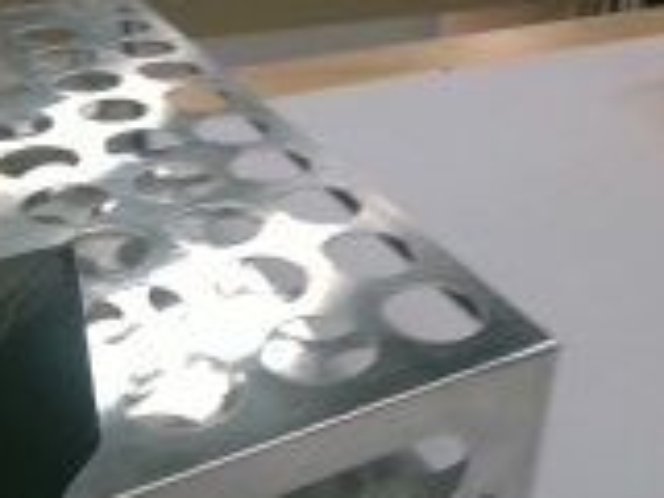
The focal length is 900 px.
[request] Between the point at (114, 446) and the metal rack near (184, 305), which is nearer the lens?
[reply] point at (114, 446)
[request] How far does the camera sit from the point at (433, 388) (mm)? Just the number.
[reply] 148
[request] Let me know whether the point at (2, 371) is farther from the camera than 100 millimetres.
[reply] no
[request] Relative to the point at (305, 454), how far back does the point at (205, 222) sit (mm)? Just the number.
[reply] 52
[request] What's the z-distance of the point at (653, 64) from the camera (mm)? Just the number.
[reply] 515
